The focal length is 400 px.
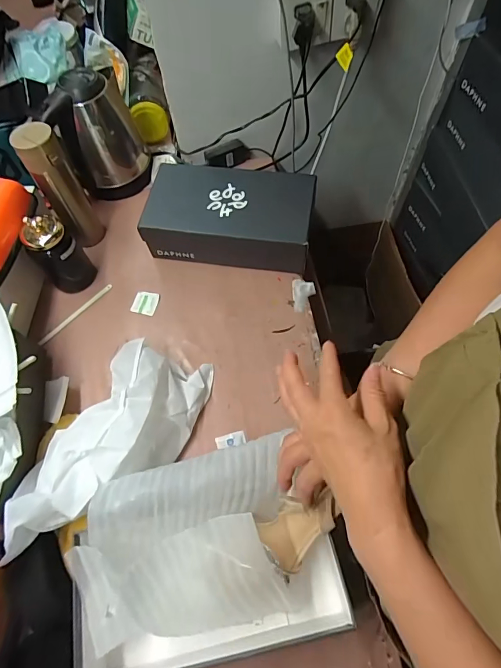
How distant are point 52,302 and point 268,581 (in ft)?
1.89

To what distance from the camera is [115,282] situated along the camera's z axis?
0.73 metres

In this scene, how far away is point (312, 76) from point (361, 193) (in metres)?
0.38

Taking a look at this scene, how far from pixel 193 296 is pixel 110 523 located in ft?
1.25

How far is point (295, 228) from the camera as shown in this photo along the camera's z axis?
66.0cm

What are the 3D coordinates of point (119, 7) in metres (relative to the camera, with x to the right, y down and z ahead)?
(-0.293, -0.728, 0.821)

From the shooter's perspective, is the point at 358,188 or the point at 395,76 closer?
the point at 395,76

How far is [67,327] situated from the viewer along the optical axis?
0.69 meters

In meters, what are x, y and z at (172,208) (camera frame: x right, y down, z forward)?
(-0.136, -0.221, 0.673)

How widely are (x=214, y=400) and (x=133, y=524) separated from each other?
209 mm

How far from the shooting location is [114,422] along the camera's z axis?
0.51 m

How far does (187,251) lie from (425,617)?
60.2 cm

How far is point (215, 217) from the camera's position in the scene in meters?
0.67

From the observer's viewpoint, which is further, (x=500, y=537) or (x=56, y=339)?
(x=56, y=339)

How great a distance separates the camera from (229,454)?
49.1 centimetres

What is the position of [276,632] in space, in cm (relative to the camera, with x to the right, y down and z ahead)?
(3.1, 36.0, 51.2)

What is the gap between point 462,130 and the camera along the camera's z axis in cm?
70.6

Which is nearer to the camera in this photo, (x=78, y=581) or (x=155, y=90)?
(x=78, y=581)

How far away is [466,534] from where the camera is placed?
0.25 metres

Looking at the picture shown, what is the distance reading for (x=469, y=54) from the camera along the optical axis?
630 mm

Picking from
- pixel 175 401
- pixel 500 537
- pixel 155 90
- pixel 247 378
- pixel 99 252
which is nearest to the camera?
pixel 500 537

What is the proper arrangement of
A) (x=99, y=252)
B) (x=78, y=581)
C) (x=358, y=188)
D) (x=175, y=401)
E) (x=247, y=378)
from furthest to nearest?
(x=358, y=188) → (x=99, y=252) → (x=247, y=378) → (x=175, y=401) → (x=78, y=581)
